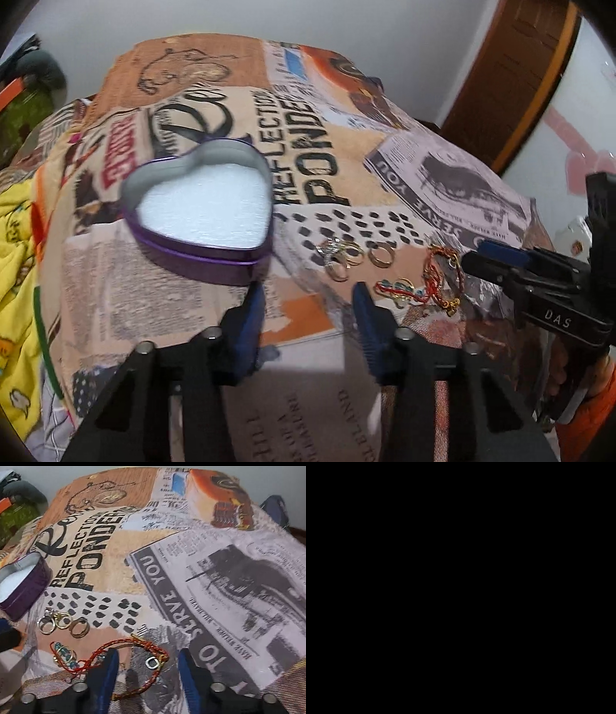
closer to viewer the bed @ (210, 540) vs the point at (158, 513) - the bed @ (210, 540)
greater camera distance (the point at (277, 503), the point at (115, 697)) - the point at (277, 503)
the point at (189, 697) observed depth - 76 millimeters
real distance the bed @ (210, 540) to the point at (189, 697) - 205 millimeters
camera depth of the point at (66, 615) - 184 millimeters
